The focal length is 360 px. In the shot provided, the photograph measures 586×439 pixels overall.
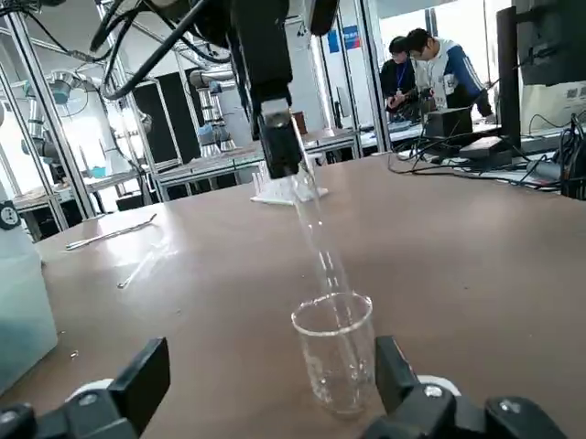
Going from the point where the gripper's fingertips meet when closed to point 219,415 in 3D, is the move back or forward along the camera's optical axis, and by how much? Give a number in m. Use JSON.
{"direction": "forward", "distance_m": 0.074}

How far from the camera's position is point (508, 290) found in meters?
0.296

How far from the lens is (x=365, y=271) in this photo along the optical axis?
394mm

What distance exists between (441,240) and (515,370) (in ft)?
0.763

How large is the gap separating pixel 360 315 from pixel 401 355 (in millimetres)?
147

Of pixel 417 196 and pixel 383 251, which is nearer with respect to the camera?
pixel 383 251

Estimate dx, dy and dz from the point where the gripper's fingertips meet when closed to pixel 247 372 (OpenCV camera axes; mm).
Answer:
(-27, 60, 111)

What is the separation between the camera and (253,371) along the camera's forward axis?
266 millimetres

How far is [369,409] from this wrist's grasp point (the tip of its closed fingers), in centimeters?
9.5

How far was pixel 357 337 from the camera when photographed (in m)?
0.232

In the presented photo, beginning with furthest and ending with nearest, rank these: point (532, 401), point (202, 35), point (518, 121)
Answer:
point (518, 121) > point (202, 35) > point (532, 401)

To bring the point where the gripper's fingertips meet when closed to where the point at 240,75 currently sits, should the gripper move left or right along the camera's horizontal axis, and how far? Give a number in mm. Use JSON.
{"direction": "left", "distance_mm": 32}

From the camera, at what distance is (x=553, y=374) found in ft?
0.670

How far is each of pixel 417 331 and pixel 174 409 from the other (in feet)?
0.609

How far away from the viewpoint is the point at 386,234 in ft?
1.622

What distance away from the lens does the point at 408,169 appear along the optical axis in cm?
91.2

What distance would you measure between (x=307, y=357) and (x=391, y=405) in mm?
135

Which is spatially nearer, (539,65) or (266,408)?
(266,408)

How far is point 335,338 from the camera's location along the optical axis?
22.8 cm

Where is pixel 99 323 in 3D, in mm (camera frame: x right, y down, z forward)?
(-227, 120, 411)

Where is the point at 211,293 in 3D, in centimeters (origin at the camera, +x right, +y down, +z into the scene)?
(-9.9, 8.7, 42.6)

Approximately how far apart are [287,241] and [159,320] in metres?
0.234

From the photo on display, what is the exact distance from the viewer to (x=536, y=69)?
820 millimetres

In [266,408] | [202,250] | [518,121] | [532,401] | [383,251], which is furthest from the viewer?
[518,121]

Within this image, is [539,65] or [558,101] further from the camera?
[558,101]

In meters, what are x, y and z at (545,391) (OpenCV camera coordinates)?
(0.138, 0.094, 0.194)

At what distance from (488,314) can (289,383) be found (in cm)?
16.1
